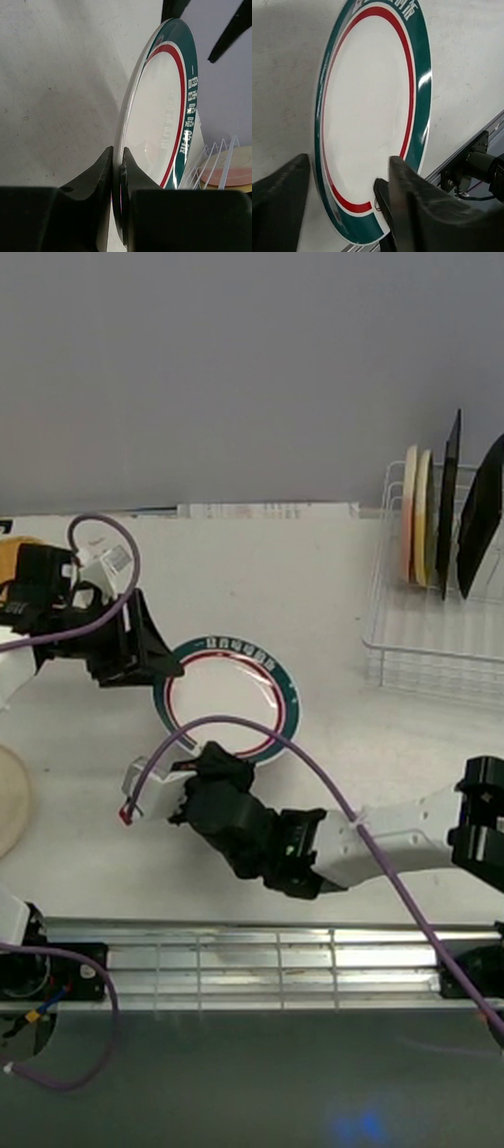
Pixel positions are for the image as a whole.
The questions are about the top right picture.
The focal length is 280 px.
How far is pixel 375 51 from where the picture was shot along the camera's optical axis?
21.8 centimetres

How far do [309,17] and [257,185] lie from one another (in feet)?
0.728

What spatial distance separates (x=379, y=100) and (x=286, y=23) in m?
0.117

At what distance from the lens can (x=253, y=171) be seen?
27.2 centimetres

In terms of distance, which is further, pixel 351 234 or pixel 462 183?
pixel 462 183

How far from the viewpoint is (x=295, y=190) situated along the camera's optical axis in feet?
0.367

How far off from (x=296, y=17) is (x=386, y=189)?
18.4 centimetres

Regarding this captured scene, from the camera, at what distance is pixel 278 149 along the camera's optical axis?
0.942 feet

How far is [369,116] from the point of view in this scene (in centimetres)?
23.3

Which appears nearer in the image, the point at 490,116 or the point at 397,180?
the point at 397,180

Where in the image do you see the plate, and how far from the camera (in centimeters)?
[374,100], 23.5 centimeters

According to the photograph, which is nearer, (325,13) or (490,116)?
(325,13)

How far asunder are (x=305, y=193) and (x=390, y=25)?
5.93 inches

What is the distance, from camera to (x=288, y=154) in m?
0.298

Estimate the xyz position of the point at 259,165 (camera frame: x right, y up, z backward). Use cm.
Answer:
(-12.2, -4.1, -27.5)

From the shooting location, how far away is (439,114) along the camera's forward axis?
519 millimetres

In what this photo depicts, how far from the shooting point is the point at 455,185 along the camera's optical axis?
64.2cm

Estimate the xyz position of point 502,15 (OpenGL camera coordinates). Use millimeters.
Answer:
(261, 233, -601)
